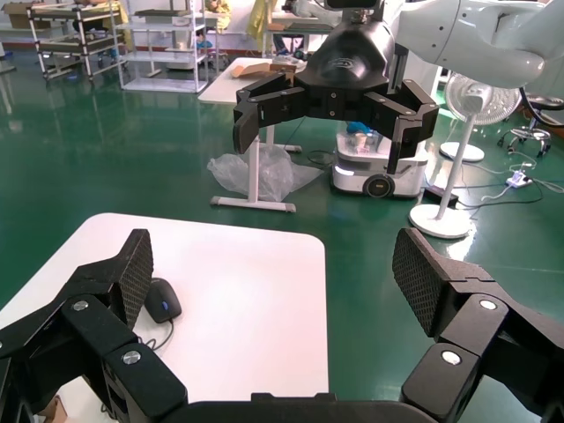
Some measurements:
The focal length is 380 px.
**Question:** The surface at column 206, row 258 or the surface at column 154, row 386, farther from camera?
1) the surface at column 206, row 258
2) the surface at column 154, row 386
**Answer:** 1)

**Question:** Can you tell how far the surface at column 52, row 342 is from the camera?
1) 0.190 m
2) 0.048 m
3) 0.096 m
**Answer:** 3)

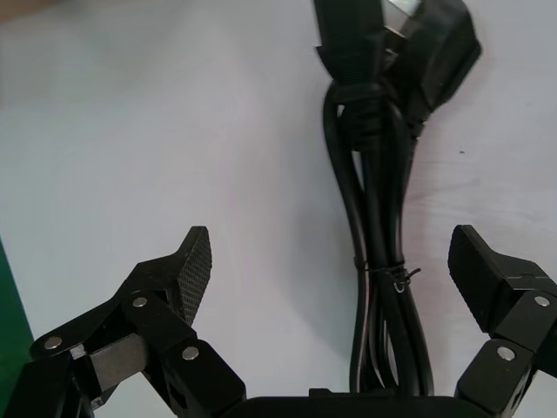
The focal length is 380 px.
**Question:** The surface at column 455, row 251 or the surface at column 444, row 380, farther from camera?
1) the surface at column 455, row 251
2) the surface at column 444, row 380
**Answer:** 2)

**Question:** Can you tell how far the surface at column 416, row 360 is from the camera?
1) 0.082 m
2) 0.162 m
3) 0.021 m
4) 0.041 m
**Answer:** 2)

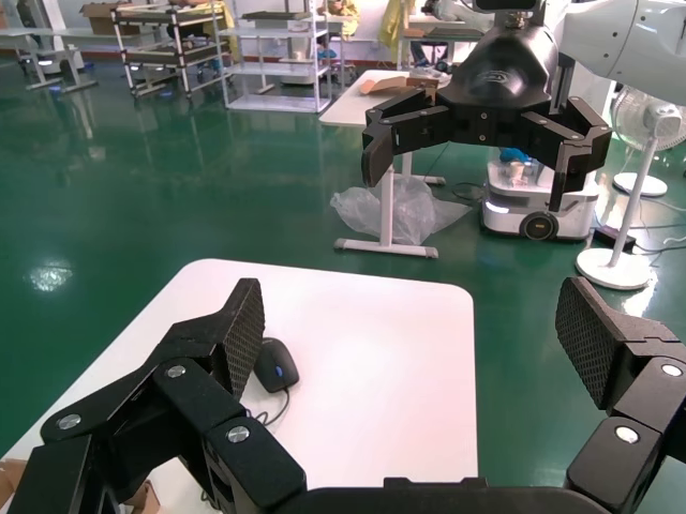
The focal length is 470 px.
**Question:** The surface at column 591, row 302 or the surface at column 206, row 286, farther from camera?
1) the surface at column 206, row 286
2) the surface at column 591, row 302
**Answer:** 1)

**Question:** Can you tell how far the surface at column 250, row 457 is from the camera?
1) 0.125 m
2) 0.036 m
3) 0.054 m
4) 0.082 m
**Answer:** 4)

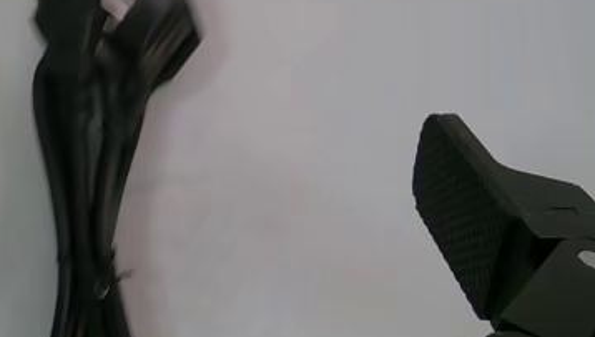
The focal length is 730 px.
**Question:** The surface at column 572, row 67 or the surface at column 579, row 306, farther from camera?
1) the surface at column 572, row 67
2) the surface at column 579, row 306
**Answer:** 1)

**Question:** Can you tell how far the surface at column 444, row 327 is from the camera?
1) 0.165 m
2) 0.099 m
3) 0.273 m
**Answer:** 3)

